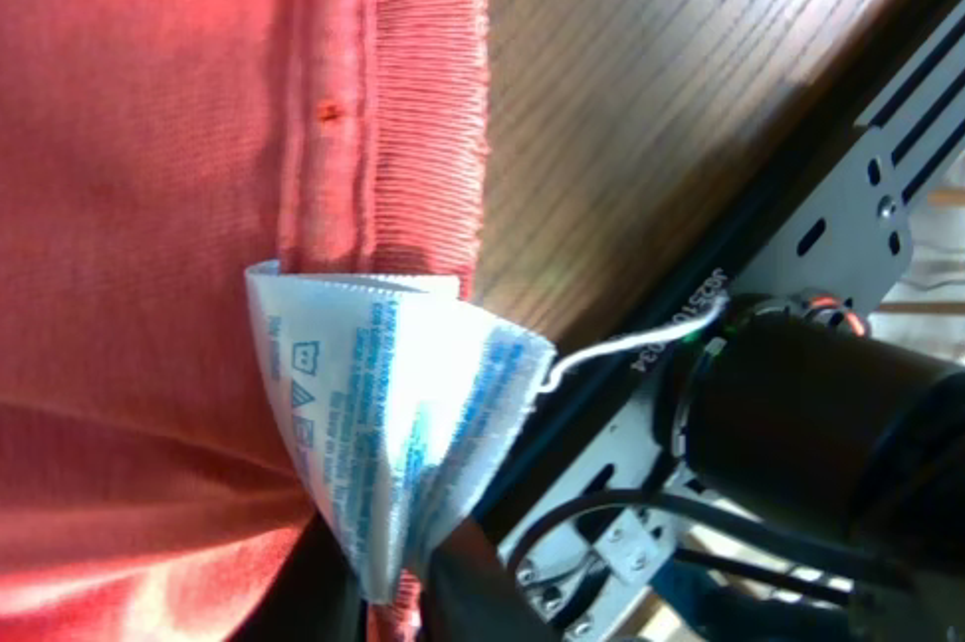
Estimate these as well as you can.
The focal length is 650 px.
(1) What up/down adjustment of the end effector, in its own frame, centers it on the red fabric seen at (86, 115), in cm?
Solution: 4.6 centimetres up.
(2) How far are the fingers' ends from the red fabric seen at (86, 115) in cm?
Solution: Approximately 10.1 centimetres.
